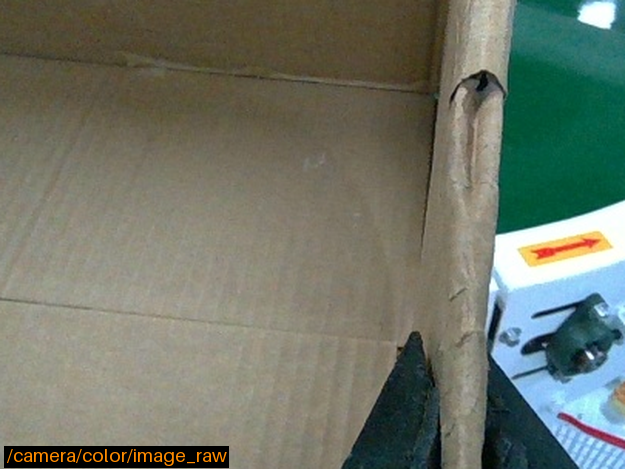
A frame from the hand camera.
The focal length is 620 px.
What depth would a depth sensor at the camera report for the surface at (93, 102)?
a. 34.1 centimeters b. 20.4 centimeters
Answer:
a
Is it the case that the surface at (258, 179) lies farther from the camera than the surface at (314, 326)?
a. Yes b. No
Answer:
a
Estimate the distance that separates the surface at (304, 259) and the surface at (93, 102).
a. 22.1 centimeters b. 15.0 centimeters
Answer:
b
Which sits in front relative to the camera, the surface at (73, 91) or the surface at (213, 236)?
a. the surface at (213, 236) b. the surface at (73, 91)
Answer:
a
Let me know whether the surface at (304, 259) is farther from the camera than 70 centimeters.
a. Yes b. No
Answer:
b
